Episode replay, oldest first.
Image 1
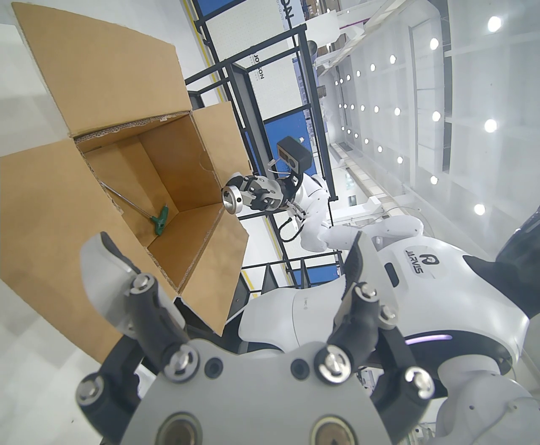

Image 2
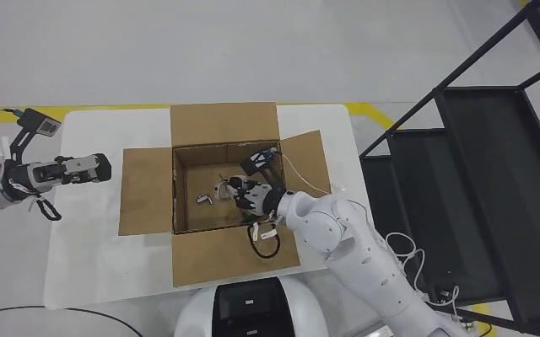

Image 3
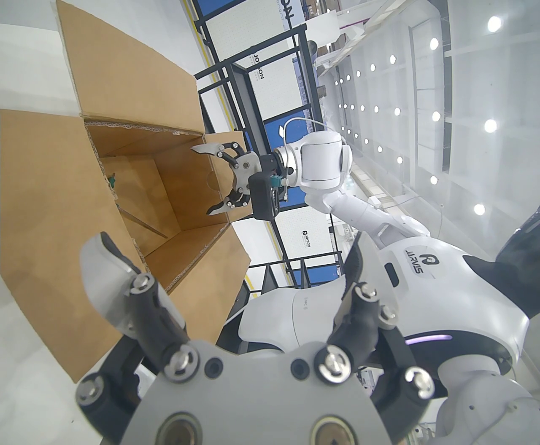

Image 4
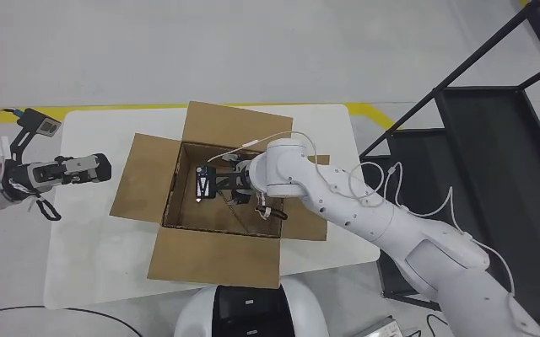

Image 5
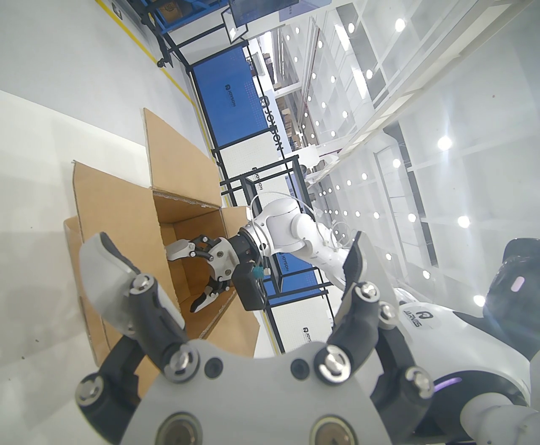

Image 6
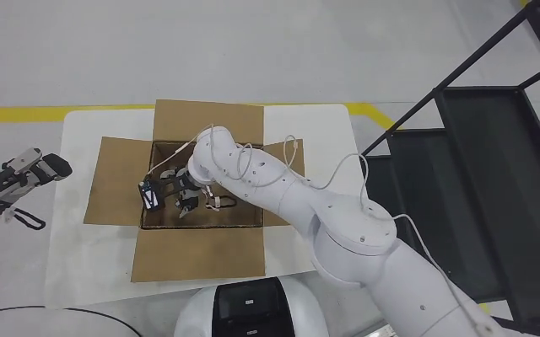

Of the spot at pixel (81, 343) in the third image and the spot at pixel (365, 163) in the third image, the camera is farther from the spot at pixel (365, 163) in the third image.
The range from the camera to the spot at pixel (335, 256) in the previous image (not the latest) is forty-seven centimetres.
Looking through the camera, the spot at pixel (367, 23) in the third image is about three hundred seventy-one centimetres away.
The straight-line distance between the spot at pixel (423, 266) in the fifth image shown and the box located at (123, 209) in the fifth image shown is five hundred eighty-three centimetres.
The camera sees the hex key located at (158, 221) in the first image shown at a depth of forty-eight centimetres.
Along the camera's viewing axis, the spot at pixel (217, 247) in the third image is forty-three centimetres out.
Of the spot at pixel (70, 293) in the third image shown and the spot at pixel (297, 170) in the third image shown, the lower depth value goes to the spot at pixel (70, 293) in the third image shown.
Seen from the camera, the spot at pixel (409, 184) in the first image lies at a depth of four hundred ninety-five centimetres.
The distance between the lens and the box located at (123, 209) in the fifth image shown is twenty centimetres.
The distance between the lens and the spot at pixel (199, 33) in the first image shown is two hundred forty-three centimetres.
